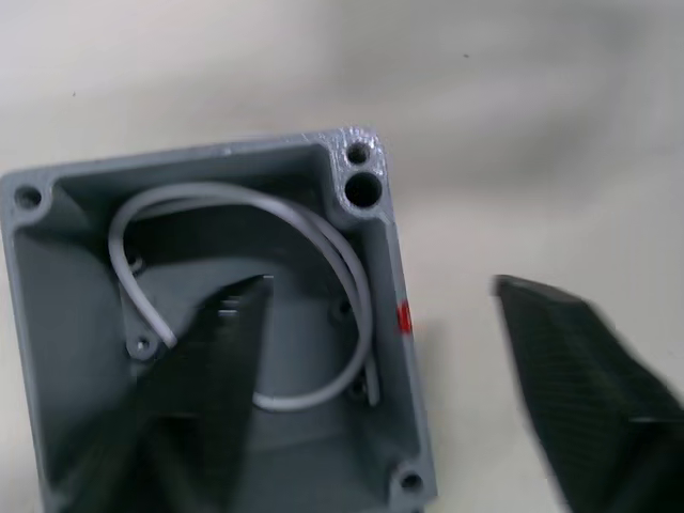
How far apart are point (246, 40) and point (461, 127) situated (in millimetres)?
64

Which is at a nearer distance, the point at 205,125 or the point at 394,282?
the point at 394,282

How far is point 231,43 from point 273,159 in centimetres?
5.0

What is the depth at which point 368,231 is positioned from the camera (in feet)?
0.298

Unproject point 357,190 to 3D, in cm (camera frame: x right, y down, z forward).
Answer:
(0.3, -1.3, 8.8)

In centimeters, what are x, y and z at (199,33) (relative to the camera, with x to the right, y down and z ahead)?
(-3.9, -6.0, 11.3)

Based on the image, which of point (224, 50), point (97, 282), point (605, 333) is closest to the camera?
point (605, 333)

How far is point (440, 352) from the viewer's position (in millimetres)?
109

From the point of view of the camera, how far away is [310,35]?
0.382 feet

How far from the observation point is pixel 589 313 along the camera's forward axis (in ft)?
0.235

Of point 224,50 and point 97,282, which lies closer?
point 97,282

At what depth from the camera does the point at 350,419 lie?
0.352 feet

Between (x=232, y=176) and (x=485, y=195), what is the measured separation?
0.226 feet

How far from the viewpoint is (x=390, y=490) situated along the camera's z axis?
3.24 inches

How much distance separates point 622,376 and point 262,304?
6.3 cm

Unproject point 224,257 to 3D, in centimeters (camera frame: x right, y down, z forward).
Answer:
(-3.0, 0.0, 10.6)

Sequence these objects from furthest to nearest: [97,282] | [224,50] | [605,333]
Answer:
[224,50] > [97,282] > [605,333]

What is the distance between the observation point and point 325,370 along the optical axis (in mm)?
110

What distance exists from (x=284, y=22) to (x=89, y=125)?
0.059 meters

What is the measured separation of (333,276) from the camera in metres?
0.109

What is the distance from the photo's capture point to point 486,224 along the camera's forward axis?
0.116 meters

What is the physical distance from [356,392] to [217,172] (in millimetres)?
63
